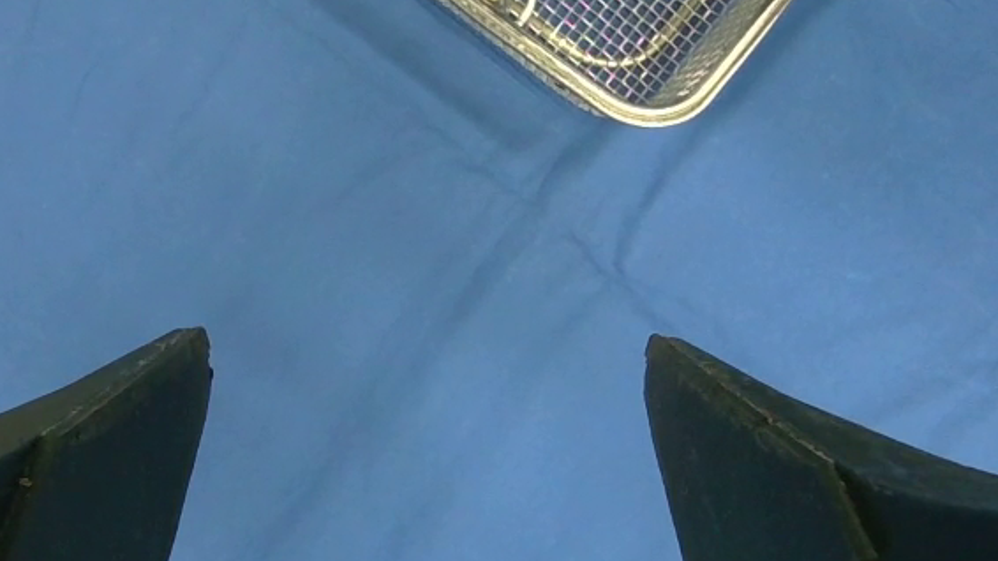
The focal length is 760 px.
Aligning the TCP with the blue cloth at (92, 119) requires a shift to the left.
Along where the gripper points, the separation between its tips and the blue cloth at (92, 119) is 17.3 centimetres.
